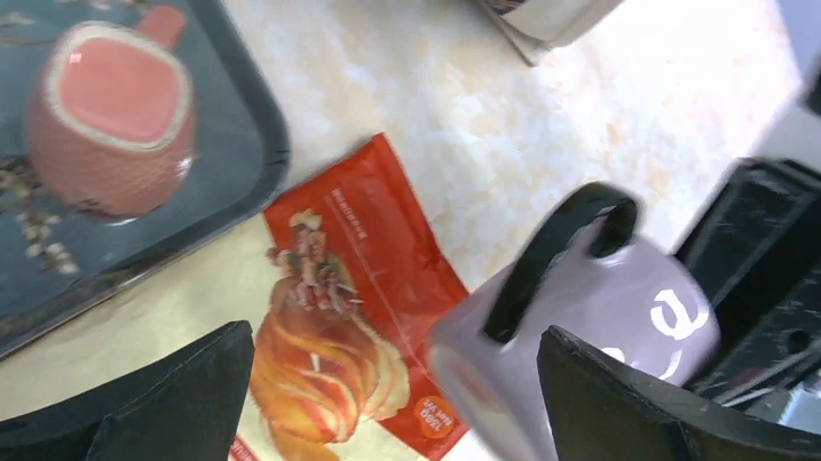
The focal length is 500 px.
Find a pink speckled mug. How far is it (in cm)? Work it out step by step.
Location: (110, 103)
Edge pixels: (25, 122), (193, 106)
Apparent size = sqrt((193 - 25)**2 + (122 - 106)**2) = 169 px
Physical size ~ 6.2 cm
Distance from the camera = focal length * physical size / apparent size = 500 * 6.2 / 169 = 18.3 cm
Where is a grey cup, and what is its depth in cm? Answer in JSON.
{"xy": [593, 283], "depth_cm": 18.4}
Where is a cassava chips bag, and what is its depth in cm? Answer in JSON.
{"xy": [350, 426], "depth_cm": 28.2}
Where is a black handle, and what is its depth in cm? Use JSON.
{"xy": [595, 200], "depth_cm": 16.9}
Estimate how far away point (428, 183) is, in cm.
34.8
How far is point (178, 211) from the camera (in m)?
0.26
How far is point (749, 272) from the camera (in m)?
0.18
